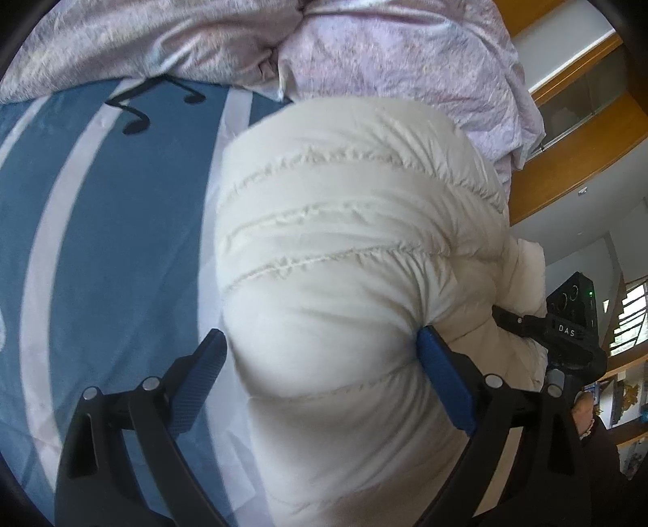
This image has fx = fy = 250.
(1) Measure the straight-line distance from the surface at (129, 324) to the cream puffer jacket near (344, 227). Use m. Answer in JSON.
Solution: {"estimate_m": 0.122}
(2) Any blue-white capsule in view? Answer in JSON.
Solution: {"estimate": false}
